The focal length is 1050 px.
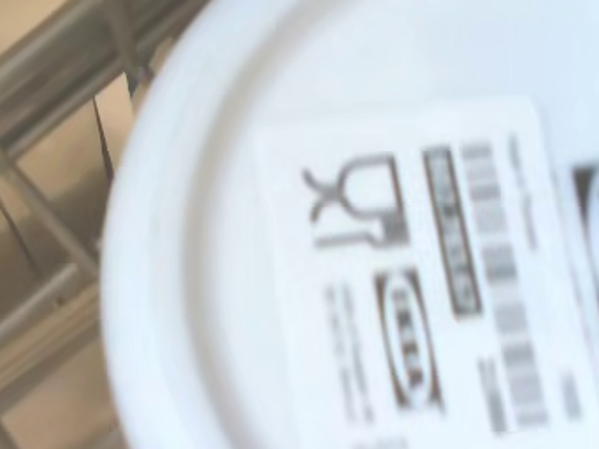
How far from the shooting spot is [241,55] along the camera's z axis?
0.106 metres

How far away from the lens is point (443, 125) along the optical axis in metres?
0.105

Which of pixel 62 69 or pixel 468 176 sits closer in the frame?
pixel 468 176

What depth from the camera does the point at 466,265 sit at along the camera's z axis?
10.2 centimetres

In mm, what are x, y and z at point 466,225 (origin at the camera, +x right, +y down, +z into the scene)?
(16, 0, 103)

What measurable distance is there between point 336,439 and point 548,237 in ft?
0.095

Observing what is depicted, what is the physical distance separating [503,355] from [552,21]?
0.035m

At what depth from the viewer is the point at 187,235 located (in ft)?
0.329

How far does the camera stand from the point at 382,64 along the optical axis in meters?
0.107

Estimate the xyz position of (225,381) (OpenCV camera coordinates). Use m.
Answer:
(-0.007, 0.015, 0.097)

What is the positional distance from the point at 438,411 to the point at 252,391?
1.8cm

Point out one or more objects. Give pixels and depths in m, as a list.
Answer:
- mug (489,309): 0.101 m

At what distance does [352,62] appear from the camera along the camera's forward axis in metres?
0.106

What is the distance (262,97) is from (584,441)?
0.045 meters

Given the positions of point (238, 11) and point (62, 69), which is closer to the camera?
point (238, 11)

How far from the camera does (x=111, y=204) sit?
0.339 ft

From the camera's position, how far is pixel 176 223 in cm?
10.1

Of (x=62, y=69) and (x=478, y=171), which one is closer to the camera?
(x=478, y=171)
